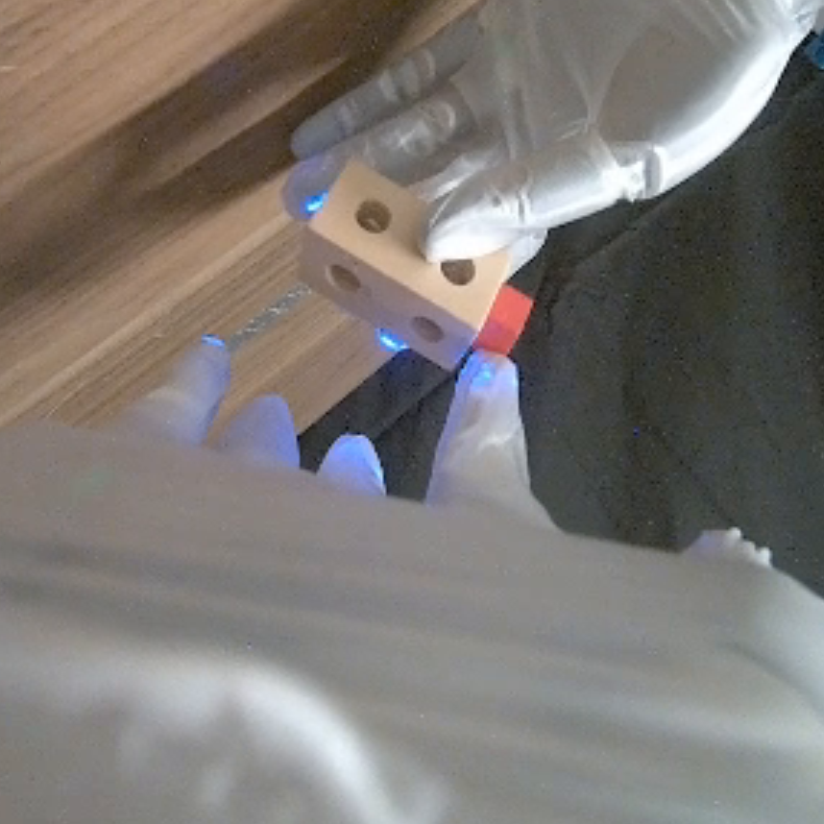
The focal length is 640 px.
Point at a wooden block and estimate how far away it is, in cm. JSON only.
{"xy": [422, 298], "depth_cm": 22.0}
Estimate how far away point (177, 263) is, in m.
0.31
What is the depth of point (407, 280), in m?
0.22
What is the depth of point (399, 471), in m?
0.64
